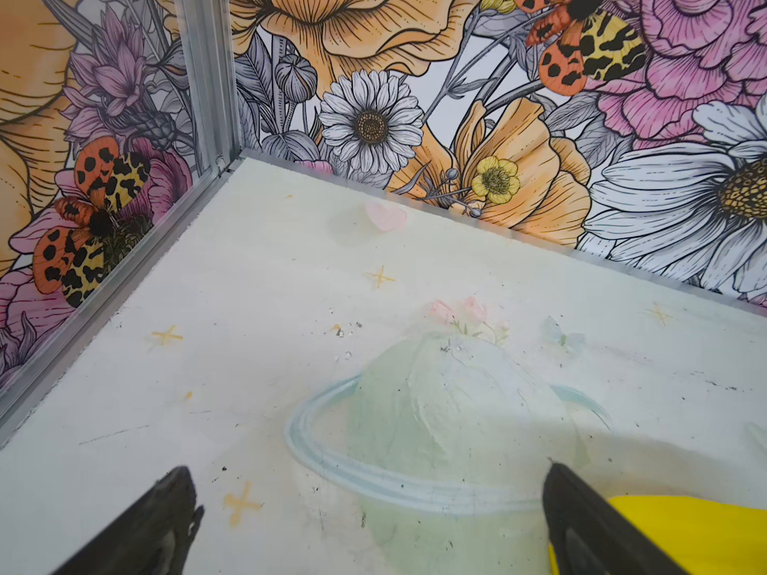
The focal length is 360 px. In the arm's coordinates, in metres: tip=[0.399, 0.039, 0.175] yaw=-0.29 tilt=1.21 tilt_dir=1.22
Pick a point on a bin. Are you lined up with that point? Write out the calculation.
Bin: at (755, 549)
Where the gripper would land if lowered straight down: (321, 571)
Offset right in the image ≈ 0.261 m
Offset up in the image ≈ 0.008 m
Image right, in the arm's axes = (cos(yaw), sin(yaw)) = (cos(-0.29), sin(-0.29)) = (0.958, -0.286)
Image up, in the arm's axes = (-sin(yaw), cos(yaw)) = (0.286, 0.958)
Move = offset right * image right + offset up * image up = 0.261 * (0.958, -0.286) + 0.008 * (0.286, 0.958) = (0.252, -0.067) m
Goal = tip + move = (0.399, 0.039) + (0.252, -0.067) = (0.651, -0.028) m
Length of the move = sqrt(0.252^2 + (-0.067)^2) = 0.261 m
Lined up (within 0.02 m)? 0.261 >= 0.02, so no
